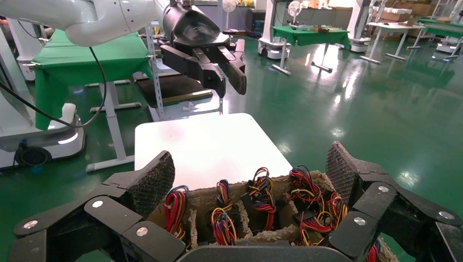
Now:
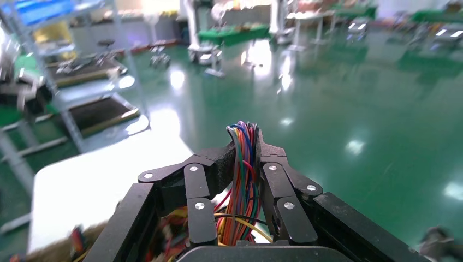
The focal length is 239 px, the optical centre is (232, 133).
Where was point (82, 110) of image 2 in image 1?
[163, 80]
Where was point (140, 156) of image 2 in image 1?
[225, 132]
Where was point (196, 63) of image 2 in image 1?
[264, 56]
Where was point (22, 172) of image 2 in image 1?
[111, 124]
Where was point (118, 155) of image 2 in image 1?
[205, 127]
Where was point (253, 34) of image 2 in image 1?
[330, 36]
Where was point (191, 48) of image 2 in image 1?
[262, 40]
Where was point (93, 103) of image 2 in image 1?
[171, 76]
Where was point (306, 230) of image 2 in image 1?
on the gripper
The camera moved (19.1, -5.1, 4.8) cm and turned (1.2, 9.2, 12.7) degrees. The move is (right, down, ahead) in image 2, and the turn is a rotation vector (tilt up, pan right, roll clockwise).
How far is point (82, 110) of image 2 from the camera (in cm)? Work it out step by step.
Same point in image 1: (163, 80)
Lens distortion: small
Corrected for the turn = (163, 80) rotated by (-1.2, -9.2, -12.7) degrees = (109, 104)
Shift in x = 109 - 82 = 27 px
Pixels from centre = 109 - 232 = -123 px
Depth = (focal length * move right - pixels from centre * move ahead) / shift = (239 * 19.1 - (-123) * 4.8) / 27 = (4564.9 - (-590.4)) / 27 = 5155.3 / 27 = 190.9 cm
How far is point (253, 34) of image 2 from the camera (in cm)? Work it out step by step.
Same point in image 1: (330, 36)
Lens distortion: small
Corrected for the turn = (330, 36) rotated by (-1.2, -9.2, -12.7) degrees = (266, 32)
Shift in x = 266 - 253 = 13 px
Pixels from centre = 266 - 232 = 34 px
Depth = (focal length * move right - pixels from centre * move ahead) / shift = (239 * 19.1 - 34 * 4.8) / 13 = (4564.9 - 163.2) / 13 = 4401.7 / 13 = 338.6 cm
